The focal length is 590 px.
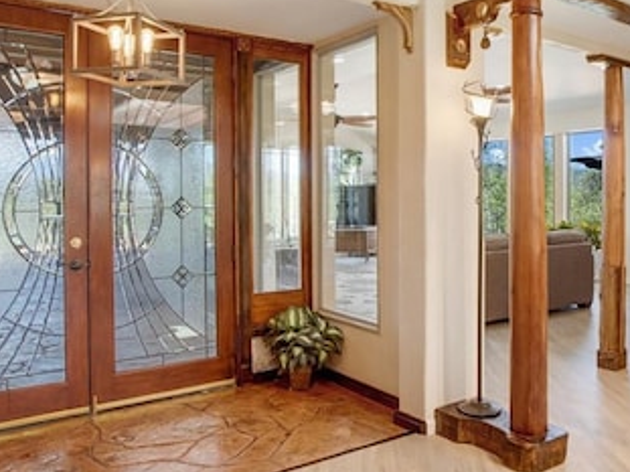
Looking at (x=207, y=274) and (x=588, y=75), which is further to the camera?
(x=588, y=75)

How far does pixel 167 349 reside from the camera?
14.6ft

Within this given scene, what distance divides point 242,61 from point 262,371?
7.68ft

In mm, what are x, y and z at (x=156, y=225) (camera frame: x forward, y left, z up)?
(4341, 1048, 87)

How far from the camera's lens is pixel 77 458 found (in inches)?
139

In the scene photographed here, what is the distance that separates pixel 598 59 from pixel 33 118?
413 centimetres

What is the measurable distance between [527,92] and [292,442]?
2349mm

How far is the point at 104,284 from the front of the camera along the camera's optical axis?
4.18 meters

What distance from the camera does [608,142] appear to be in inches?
182

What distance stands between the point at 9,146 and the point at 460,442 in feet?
10.5

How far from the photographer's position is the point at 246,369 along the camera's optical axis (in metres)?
4.65

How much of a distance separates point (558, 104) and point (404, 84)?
6.07 metres

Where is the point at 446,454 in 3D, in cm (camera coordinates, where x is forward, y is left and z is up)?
(323, -73, -117)

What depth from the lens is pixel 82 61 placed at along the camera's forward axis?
156 inches

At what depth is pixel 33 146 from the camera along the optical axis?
13.1ft

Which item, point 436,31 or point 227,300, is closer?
point 436,31

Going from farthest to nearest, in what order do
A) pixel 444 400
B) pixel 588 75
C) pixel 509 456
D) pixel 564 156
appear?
pixel 564 156 > pixel 588 75 > pixel 444 400 > pixel 509 456

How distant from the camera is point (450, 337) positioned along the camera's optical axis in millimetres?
3561

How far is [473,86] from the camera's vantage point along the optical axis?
3.40 metres

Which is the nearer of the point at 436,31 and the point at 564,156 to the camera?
the point at 436,31

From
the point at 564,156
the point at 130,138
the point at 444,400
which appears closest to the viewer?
the point at 444,400

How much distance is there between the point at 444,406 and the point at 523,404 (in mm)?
603

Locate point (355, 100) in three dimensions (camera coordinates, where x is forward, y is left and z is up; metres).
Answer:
(4.41, -0.32, 1.03)
